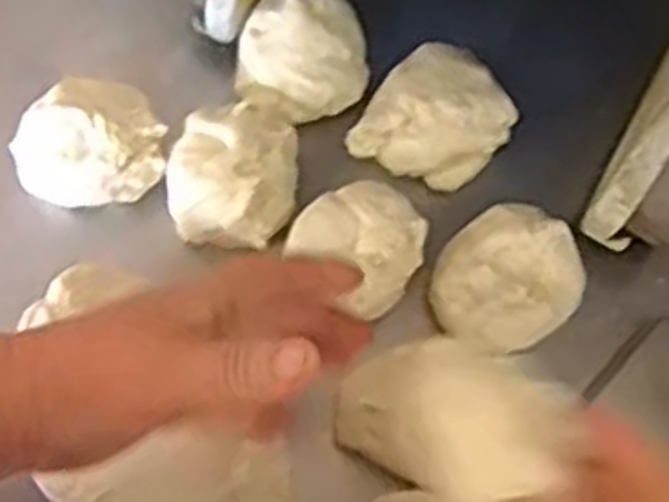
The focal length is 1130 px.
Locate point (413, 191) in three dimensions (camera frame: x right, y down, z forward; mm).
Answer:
(40, -30, 586)

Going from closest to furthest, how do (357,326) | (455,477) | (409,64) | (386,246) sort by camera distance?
(455,477)
(357,326)
(386,246)
(409,64)

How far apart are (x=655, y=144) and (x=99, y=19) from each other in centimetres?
29.1

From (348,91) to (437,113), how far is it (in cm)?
4.7

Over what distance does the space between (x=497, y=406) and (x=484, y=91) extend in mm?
228

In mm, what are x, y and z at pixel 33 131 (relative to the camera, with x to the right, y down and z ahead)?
(-147, -58, 546)

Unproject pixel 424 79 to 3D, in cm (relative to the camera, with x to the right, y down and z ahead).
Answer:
(4.5, -8.7, 57.6)

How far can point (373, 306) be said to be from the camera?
21.31 inches

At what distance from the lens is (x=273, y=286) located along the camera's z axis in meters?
0.441

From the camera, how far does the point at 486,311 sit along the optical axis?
533mm

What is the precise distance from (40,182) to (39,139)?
2.1 centimetres

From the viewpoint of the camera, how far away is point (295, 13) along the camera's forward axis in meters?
0.572

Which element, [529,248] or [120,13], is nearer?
[529,248]

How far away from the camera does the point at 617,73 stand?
61.5cm

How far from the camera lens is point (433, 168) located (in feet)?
1.884

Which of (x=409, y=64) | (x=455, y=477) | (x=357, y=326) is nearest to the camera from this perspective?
(x=455, y=477)

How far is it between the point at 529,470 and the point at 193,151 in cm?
24.9

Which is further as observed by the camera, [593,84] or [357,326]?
[593,84]

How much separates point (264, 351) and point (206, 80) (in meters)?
0.284

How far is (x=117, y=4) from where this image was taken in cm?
59.8

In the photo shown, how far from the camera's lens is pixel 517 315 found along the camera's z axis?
0.532 meters

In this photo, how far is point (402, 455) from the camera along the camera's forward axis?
0.510 m

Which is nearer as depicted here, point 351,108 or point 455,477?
point 455,477
